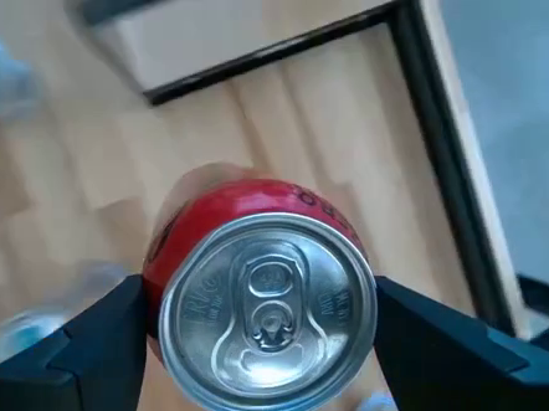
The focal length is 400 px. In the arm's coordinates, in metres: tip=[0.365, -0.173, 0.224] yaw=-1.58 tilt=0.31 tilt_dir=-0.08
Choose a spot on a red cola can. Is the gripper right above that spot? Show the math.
Red cola can: at (262, 292)
Spot straight below the gripper: (268, 293)
Error right in the picture: about -0.003 m
Error up in the picture: about 0.004 m
Picture right, in the arm's axes = (cos(yaw), sin(yaw)) = (cos(-1.58), sin(-1.58)) = (-0.009, -1.000)
Picture up, in the arm's axes = (-sin(yaw), cos(yaw)) = (1.000, -0.009)
Move = error right * picture right + error up * picture up = -0.003 * (-0.009, -1.000) + 0.004 * (1.000, -0.009) = (0.004, 0.003) m
New position = tip + move = (0.365, -0.173) + (0.004, 0.003) = (0.369, -0.170) m
Distance to move = sqrt(0.004^2 + 0.003^2) = 0.005 m
Lined up (within 0.02 m)? 0.005 < 0.02, so yes
